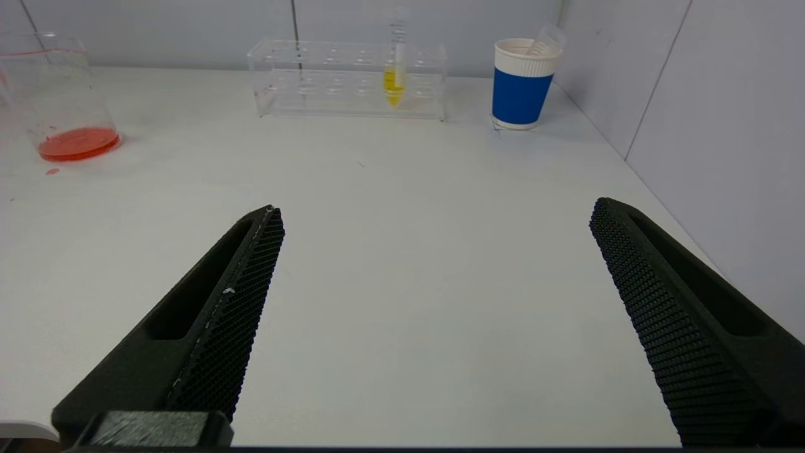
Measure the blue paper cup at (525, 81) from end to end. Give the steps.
Real size ≈ 11.1 cm
Opposite edges: (523, 129), (528, 39)
Apparent size = √((528 − 523)² + (129 − 39)²) = 90 px
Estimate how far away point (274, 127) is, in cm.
48.9
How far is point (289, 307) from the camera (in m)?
0.276
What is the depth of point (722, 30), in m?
0.320
